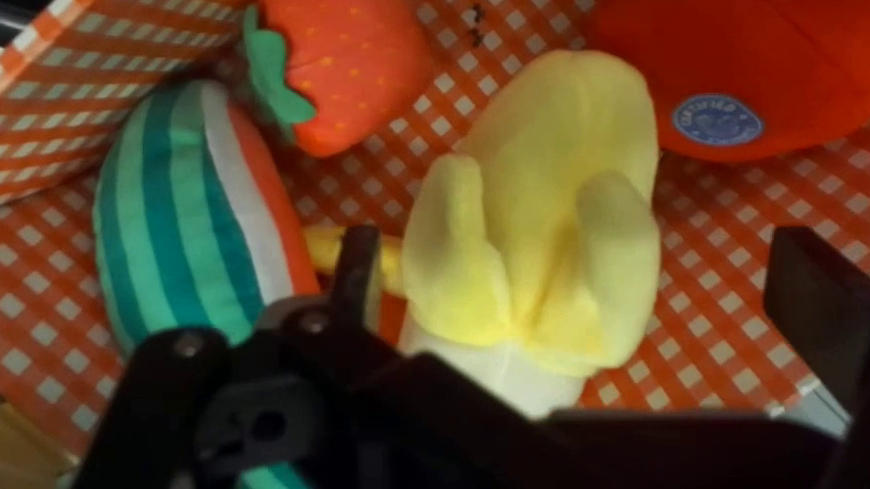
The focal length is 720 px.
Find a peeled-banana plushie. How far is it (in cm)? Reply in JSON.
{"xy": [531, 240], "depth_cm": 16.6}
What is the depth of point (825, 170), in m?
0.205
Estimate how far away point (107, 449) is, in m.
0.088
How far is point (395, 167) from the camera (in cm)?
25.0
